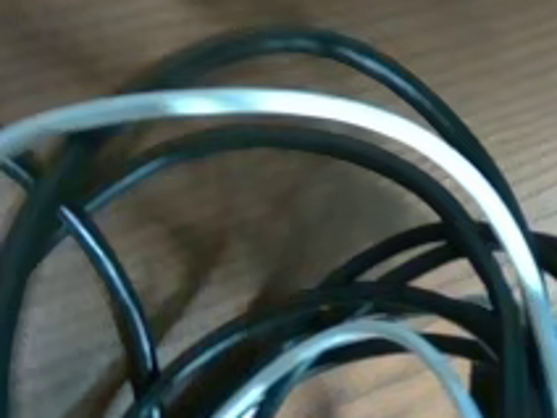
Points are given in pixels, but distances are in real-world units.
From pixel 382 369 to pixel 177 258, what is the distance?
0.068 metres

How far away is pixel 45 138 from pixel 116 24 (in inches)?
1.06

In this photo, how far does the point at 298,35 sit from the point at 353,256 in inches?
2.28

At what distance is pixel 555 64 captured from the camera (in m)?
0.251

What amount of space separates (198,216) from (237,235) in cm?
1.1

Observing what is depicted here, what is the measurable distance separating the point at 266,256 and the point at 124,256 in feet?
0.110

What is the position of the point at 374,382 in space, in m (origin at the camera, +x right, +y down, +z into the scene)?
(0.026, 0.046, 0.224)

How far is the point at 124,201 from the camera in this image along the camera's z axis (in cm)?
18.1

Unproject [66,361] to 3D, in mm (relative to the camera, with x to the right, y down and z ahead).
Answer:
(-40, 30, 178)

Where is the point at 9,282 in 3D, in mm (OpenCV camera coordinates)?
(-46, 13, 163)

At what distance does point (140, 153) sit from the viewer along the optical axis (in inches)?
6.84

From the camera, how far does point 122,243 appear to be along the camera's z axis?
7.14 inches

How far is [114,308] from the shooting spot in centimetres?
17.9

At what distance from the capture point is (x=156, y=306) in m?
0.187

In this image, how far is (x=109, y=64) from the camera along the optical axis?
0.176m

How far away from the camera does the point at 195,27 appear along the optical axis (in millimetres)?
185

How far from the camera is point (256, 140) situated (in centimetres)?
17.8
